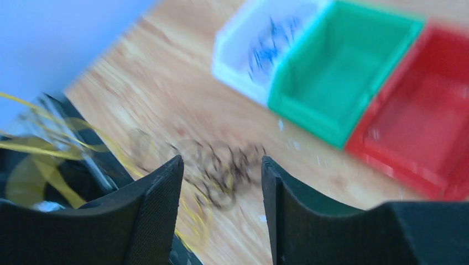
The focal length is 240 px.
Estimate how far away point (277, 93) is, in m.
0.338
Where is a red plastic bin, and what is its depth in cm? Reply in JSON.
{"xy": [409, 139], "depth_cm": 30.9}
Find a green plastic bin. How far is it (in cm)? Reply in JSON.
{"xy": [334, 69], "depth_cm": 38.2}
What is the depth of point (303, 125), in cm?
32.7
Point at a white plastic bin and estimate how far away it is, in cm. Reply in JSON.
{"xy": [259, 33], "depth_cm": 43.7}
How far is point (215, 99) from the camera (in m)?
0.430
